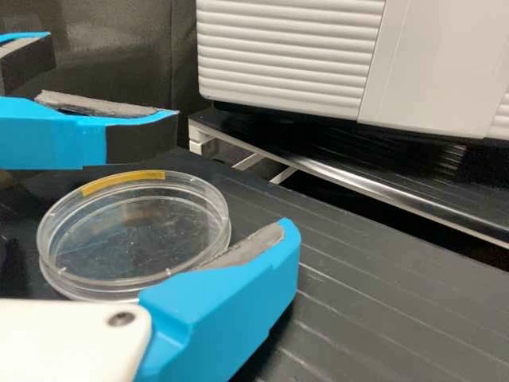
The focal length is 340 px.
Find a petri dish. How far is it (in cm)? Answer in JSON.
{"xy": [130, 230], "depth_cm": 18.6}
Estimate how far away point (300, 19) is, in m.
0.214
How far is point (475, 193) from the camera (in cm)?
23.7
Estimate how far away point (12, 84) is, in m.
0.233
